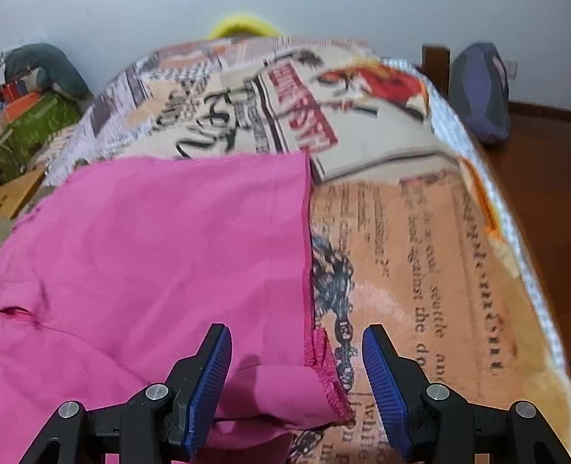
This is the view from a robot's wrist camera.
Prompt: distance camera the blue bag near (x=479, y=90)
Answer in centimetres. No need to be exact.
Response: 97

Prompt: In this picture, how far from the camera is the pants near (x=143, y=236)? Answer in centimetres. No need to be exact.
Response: 20

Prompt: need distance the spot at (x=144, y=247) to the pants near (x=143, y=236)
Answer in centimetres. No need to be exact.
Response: 1

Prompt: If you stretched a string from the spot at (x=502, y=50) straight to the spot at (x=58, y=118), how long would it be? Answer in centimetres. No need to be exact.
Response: 225

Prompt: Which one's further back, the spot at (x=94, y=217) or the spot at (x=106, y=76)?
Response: spot at (x=106, y=76)

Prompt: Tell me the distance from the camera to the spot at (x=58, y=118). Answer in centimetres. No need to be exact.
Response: 125

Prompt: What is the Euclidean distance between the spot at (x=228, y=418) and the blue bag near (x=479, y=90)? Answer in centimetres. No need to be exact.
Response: 134

